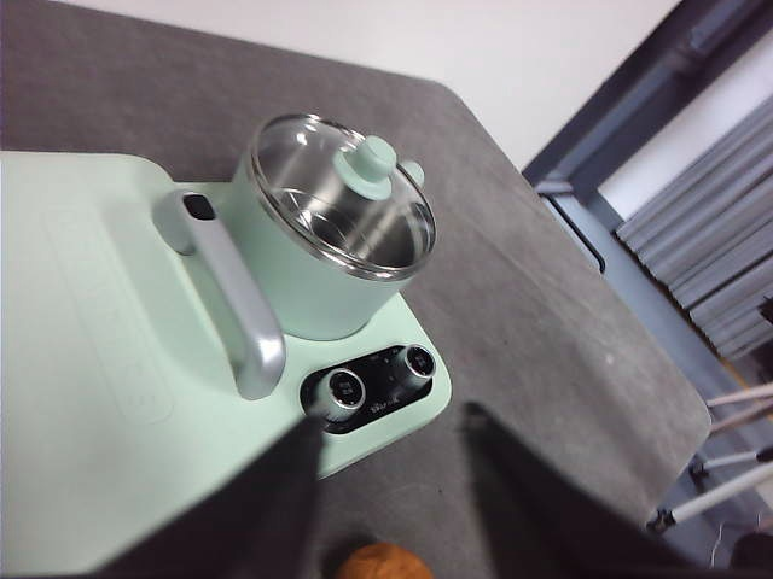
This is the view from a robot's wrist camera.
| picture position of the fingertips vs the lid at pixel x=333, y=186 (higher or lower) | Lower. |
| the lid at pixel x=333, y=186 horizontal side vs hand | Left. |
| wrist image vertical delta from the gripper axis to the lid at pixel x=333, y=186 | Up by 0.2 cm. |
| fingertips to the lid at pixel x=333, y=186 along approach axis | 29.8 cm. |
